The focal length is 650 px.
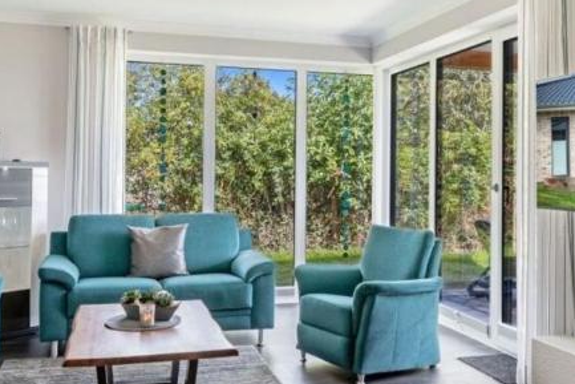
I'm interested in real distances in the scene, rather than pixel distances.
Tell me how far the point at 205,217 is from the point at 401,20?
7.77 feet

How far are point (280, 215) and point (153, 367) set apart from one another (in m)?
2.39

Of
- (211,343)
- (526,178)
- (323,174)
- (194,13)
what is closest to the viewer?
(211,343)

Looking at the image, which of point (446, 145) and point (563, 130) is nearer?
point (563, 130)

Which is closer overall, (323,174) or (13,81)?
(13,81)

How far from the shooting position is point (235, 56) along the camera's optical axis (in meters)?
5.94

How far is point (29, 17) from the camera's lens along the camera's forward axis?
212 inches

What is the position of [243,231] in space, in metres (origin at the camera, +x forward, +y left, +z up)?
(5.71, 0.38, -0.34)

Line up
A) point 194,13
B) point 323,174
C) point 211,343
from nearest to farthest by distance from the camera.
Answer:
point 211,343, point 194,13, point 323,174

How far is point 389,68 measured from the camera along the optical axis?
246 inches

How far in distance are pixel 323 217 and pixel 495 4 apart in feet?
9.14

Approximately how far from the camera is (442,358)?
4.53 m

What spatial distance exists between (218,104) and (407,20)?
1869 millimetres

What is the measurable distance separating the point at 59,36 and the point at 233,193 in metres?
2.04

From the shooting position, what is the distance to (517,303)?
4104mm

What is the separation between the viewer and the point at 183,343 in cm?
303

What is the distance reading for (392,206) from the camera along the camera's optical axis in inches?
247

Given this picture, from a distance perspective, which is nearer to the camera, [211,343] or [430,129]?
[211,343]

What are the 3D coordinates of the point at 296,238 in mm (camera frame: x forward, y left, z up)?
(6319, -89, -442)

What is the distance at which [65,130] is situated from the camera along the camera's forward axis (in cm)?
550

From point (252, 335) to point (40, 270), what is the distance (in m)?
1.67

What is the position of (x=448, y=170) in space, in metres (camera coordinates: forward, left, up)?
(5.38, -1.33, 0.18)

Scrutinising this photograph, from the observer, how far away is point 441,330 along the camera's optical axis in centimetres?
540
